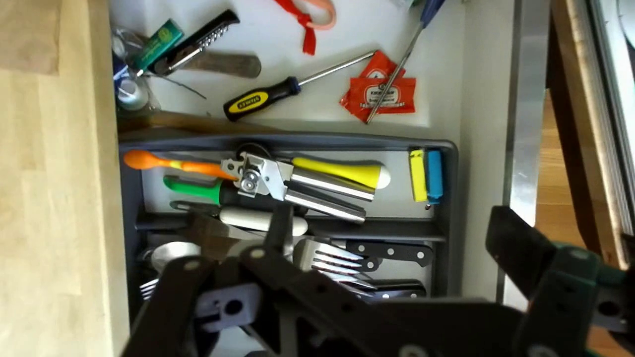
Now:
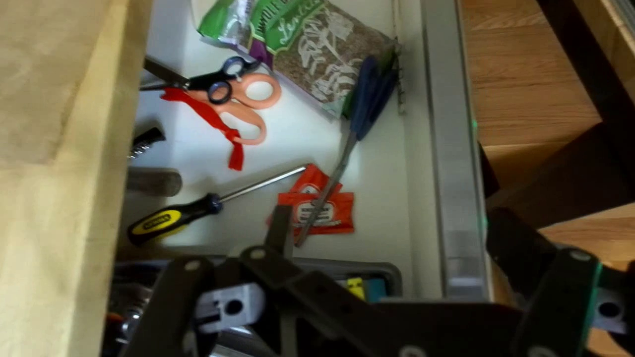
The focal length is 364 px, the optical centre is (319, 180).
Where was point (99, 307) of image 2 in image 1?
[113, 174]
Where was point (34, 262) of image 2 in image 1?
[64, 146]
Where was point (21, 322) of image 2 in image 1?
[66, 183]
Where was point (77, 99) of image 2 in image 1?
[62, 20]
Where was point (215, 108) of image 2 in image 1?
out of view
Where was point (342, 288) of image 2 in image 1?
on the gripper
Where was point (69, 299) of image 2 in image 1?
[93, 170]
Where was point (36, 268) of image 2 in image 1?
[67, 150]
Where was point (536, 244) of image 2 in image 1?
on the gripper
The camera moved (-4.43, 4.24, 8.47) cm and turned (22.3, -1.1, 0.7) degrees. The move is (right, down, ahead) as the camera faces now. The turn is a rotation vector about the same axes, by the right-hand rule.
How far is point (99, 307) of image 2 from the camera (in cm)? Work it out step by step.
Same point in image 1: (113, 174)
Lens distortion: small
Corrected for the turn = (113, 174) rotated by (-22.3, 1.1, -0.7) degrees = (108, 324)
Disparity in y = 324 - 307 = 17 px
Pixels from centre = 324 - 180 = 144 px
Depth = (focal length · move down - pixels from centre · move ahead) / disparity = (364 · 4.24 - 144 · 8.47) / 17 = (1543.36 - 1219.68) / 17 = 323.68 / 17 = 19.0 cm
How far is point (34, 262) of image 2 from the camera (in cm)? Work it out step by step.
Same point in image 1: (64, 146)
Lens distortion: small
Corrected for the turn = (64, 146) rotated by (-22.3, 1.1, -0.7) degrees = (64, 294)
Disparity in y = 294 - 262 = 32 px
Pixels from centre = 294 - 180 = 114 px
Depth = (focal length · move down - pixels from centre · move ahead) / disparity = (364 · 4.24 - 114 · 8.47) / 32 = (1543.36 - 965.58) / 32 = 577.78 / 32 = 18.1 cm
